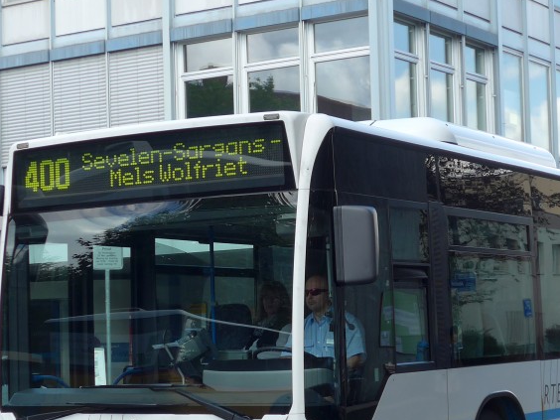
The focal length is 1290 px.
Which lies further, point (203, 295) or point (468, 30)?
point (468, 30)

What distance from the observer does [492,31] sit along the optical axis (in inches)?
1123

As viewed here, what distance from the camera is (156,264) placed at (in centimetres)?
799

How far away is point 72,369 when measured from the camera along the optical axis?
817cm

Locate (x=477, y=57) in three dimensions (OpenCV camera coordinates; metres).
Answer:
(4.30, -3.33, 28.37)

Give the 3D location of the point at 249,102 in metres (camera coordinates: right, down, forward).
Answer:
(-0.61, -2.15, 26.11)

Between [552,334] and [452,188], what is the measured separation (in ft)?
6.30

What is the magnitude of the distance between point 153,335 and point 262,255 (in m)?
0.89

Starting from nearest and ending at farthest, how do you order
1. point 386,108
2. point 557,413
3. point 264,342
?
point 264,342
point 557,413
point 386,108

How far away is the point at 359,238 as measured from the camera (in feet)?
23.7

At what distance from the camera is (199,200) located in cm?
793

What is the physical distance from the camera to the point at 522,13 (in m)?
30.0

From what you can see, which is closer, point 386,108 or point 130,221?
point 130,221

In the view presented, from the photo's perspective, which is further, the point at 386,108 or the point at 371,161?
the point at 386,108

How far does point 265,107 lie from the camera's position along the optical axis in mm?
25641

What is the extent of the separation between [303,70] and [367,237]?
18461mm

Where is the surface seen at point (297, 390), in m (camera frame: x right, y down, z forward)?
(0.10, 1.04, 7.39)

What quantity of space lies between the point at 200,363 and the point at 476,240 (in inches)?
101

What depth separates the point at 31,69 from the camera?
94.1 ft

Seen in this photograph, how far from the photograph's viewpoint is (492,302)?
371 inches

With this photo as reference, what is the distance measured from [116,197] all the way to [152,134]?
455mm

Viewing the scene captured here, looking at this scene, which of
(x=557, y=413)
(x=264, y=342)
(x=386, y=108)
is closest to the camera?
(x=264, y=342)

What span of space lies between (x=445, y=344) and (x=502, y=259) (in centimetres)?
121
